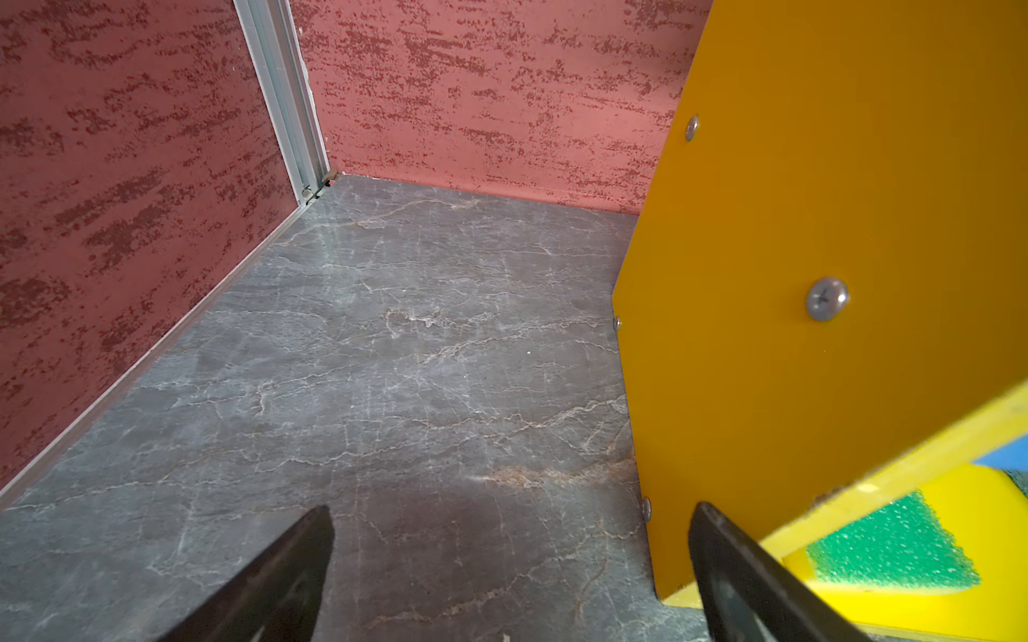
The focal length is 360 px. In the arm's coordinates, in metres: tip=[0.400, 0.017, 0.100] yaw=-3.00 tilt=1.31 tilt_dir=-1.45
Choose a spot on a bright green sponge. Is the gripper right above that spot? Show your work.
Bright green sponge: at (890, 549)
Where the gripper would land: (492, 609)
Gap right in the image ≈ 0.172 m
Gap up in the image ≈ 0.016 m
Image right, in the arm's axes = (cos(yaw), sin(yaw)) = (cos(-3.00), sin(-3.00)) = (-0.990, -0.141)
Image up, in the arm's axes = (-sin(yaw), cos(yaw)) = (0.141, -0.990)
Move = gap right * image right + gap up * image up = 0.172 * (-0.990, -0.141) + 0.016 * (0.141, -0.990) = (-0.168, -0.040) m
Target = tip + move = (0.400, 0.017) + (-0.168, -0.040) = (0.232, -0.023) m
Length of the move = sqrt((-0.168)^2 + (-0.040)^2) = 0.173 m
Lined up (within 0.02 m)? 0.173 >= 0.02, so no
